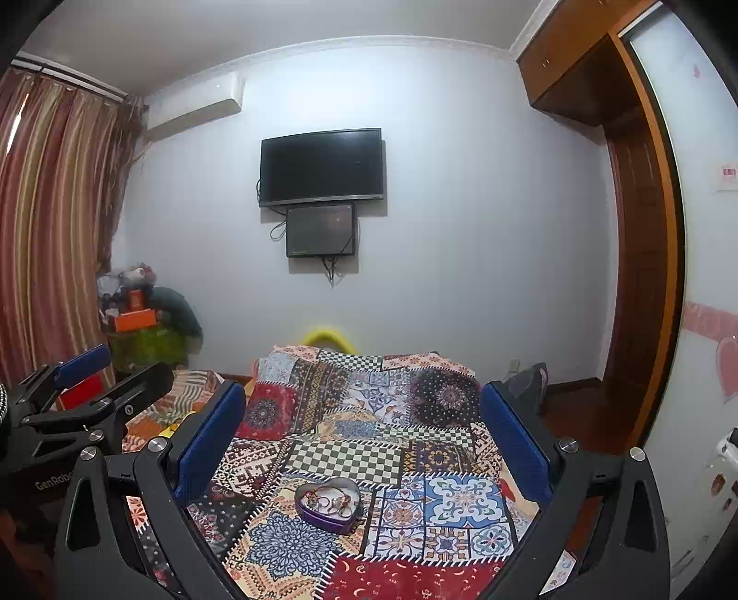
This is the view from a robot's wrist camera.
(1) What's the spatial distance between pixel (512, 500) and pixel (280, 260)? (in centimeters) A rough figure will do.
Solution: 162 cm
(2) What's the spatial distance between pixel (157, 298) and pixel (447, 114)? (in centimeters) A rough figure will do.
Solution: 214 cm
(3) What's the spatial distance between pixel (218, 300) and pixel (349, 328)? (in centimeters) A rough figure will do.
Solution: 89 cm
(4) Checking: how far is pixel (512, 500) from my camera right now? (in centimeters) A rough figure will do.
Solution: 35 cm
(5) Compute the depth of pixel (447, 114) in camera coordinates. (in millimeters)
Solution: 1425 mm
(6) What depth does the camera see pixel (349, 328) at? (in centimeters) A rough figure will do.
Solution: 170 cm
